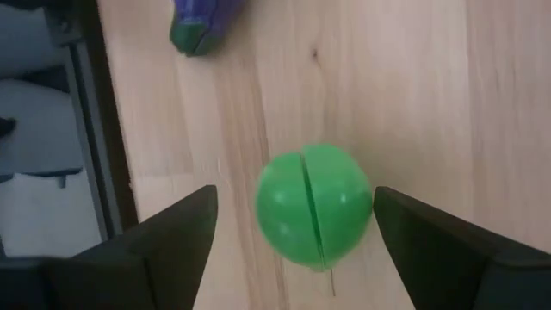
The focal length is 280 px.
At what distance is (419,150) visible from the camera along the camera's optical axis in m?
0.135

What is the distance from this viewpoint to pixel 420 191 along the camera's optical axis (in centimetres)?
13.8

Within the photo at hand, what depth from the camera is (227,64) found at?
0.510 ft

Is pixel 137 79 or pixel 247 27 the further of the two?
pixel 137 79

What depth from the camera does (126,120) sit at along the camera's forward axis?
0.590 feet

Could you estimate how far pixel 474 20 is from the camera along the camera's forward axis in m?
0.121

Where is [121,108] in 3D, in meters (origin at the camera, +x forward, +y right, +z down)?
(0.180, -0.098, -0.029)

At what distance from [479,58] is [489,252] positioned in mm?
100

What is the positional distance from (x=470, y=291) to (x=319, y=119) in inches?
3.86

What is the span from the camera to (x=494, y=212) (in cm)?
13.0

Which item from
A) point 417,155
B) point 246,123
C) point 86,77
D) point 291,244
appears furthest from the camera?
point 86,77

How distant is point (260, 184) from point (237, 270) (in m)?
0.080

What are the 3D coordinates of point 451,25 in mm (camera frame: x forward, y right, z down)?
(124, 79, -57)

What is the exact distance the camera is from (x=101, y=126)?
0.182 meters

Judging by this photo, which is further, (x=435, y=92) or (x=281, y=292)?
(x=281, y=292)

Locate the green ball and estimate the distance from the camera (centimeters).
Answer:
(314, 207), 10.7 centimeters

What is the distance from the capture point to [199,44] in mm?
142

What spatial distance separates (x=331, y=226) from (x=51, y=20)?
0.668 feet
